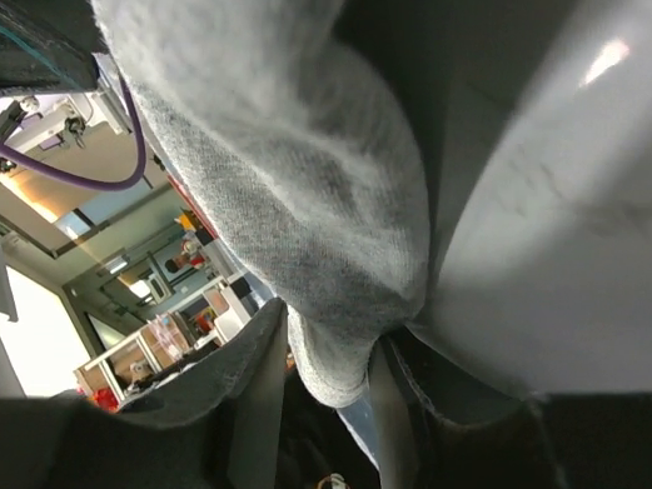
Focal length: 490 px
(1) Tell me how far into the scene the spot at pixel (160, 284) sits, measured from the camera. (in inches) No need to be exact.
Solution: 184
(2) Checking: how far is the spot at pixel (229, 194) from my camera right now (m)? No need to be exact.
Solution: 0.09
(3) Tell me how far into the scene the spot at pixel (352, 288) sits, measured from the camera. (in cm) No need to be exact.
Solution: 10
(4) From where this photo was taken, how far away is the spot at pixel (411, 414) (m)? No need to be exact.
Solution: 0.07
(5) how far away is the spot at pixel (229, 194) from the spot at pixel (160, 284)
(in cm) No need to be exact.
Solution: 486
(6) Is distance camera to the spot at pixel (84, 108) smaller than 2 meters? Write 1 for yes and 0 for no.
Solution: 1
